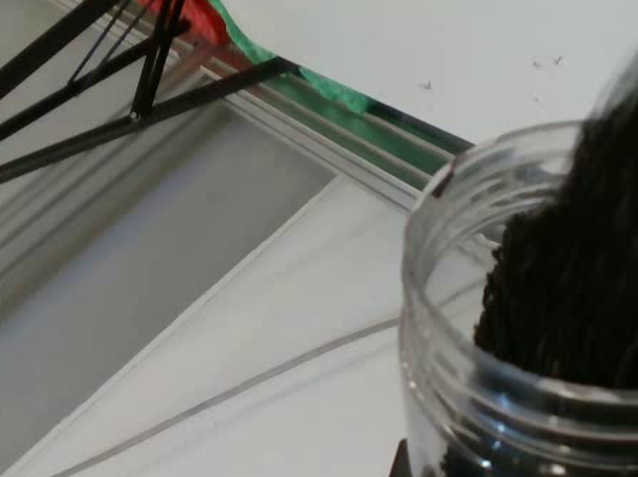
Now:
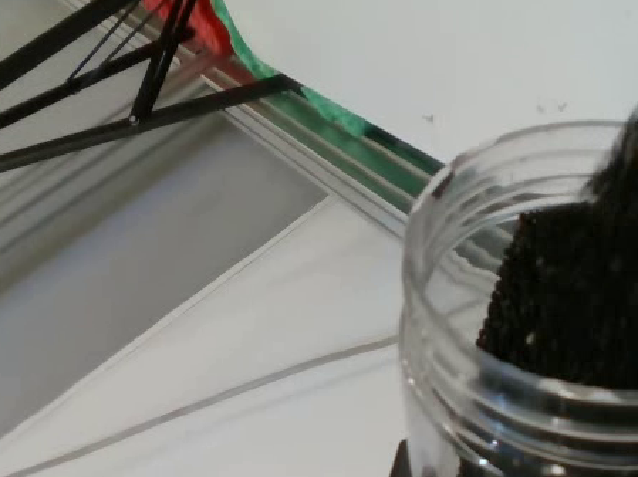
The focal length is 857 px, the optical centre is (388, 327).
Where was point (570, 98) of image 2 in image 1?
[566, 54]
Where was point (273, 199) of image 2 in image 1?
[282, 184]
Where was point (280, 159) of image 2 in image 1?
[286, 144]
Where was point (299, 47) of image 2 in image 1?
[292, 28]
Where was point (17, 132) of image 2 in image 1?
[24, 139]
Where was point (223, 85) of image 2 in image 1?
[221, 74]
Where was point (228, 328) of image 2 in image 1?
[247, 317]
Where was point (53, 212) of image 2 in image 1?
[66, 216]
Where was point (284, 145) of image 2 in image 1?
[288, 129]
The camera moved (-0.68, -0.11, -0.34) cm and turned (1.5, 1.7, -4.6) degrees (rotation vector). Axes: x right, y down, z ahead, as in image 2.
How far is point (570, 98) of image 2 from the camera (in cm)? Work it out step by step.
Match in image 1: (566, 54)
Lens distortion: small
With the camera's turn undone = (566, 54) rotated by (-1.5, -1.7, 4.6) degrees = (558, 94)
Shift in x = 558 − 570 = -12 px
Pixels from centre = 558 − 388 = 170 px
Depth = (focal length × move right − pixels from centre × move ahead) ÷ shift = (857 × (-0.68) − 170 × (-0.34)) ÷ (-12) = (-582.76 − (-57.8)) ÷ (-12) = -524.96 ÷ (-12) = 43.7 cm
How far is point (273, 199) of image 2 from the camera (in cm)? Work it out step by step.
Match in image 1: (282, 184)
Lens distortion: small
With the camera's turn undone = (282, 184) rotated by (-1.5, -1.7, 4.6) degrees = (268, 197)
Shift in x = 268 − 273 = -5 px, too small to triangulate
Depth ≈ 100.0 cm
